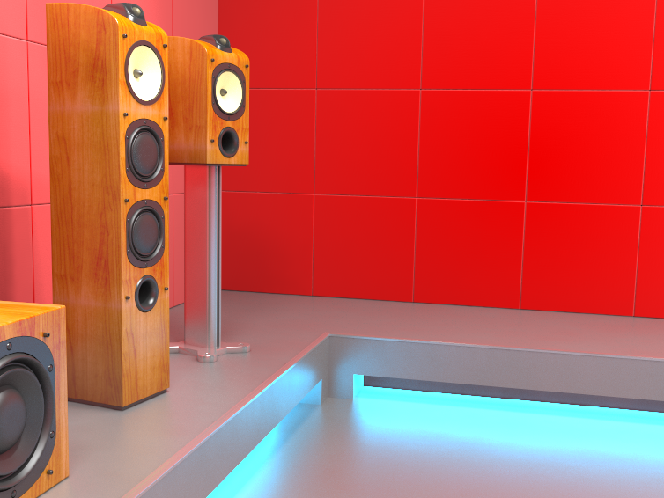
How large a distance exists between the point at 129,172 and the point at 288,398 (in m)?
0.92

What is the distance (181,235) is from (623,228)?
1.98 metres

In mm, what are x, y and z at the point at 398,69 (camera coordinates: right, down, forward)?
(308, -833, 3623)

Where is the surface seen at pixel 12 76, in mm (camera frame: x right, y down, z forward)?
(-945, -512, 2343)

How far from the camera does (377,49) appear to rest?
3.64 meters

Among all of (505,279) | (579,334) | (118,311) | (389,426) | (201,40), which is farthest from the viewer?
(505,279)

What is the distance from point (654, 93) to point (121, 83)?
2.40 meters

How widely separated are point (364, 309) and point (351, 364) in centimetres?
57

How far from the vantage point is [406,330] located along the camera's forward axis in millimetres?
3098

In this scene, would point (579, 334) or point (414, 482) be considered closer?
point (414, 482)

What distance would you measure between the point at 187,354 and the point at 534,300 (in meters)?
1.71

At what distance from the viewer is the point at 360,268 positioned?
3.76 meters

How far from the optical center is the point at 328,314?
339 centimetres

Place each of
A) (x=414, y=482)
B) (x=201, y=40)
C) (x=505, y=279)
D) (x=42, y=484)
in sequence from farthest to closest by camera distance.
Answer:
1. (x=505, y=279)
2. (x=201, y=40)
3. (x=414, y=482)
4. (x=42, y=484)

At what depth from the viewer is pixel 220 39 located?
2513 mm

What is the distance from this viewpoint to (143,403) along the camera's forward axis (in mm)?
2109

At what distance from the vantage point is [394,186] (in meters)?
3.68

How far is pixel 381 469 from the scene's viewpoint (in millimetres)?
2322

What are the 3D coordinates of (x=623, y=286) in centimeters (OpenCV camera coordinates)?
(131, 17, 348)

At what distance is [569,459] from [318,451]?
788 mm

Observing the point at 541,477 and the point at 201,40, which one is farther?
the point at 201,40

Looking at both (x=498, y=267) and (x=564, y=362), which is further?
(x=498, y=267)

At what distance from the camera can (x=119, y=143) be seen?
1.96 meters
